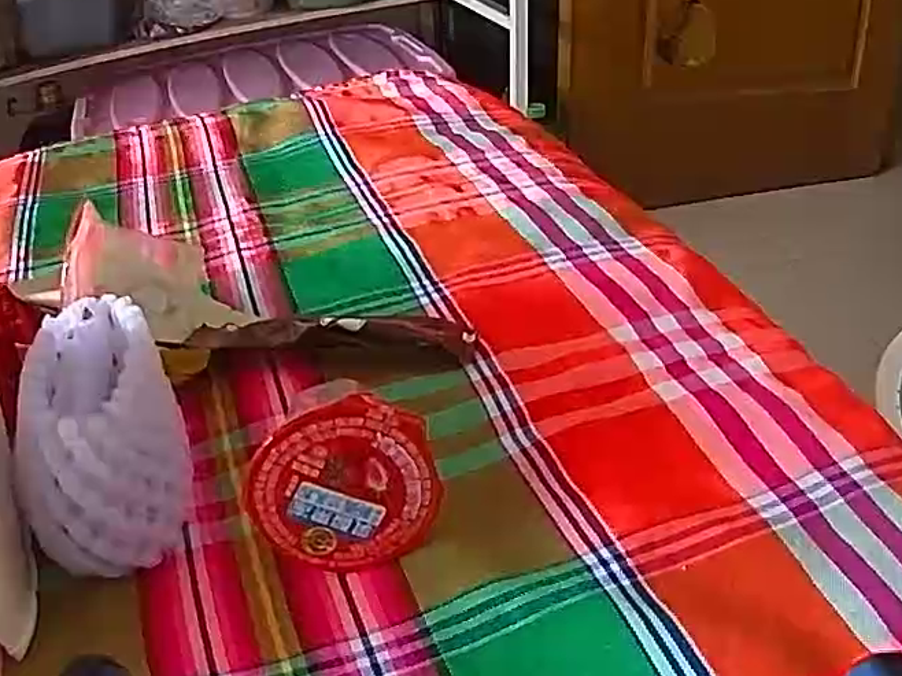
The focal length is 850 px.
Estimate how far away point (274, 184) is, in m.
0.385
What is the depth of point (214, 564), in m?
0.209
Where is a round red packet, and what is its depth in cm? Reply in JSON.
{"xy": [342, 484], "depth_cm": 19.4}
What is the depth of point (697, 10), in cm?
124.4
